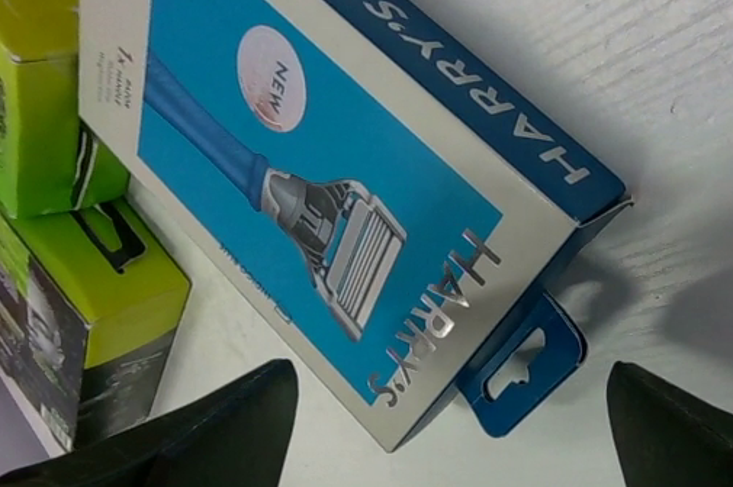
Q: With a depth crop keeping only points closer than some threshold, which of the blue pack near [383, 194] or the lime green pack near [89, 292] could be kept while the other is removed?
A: the blue pack
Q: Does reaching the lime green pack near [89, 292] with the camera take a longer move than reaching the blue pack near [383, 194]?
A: yes
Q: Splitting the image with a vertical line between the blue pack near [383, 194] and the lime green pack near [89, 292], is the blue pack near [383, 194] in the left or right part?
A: right
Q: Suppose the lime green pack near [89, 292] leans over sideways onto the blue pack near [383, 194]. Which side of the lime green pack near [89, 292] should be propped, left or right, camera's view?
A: right
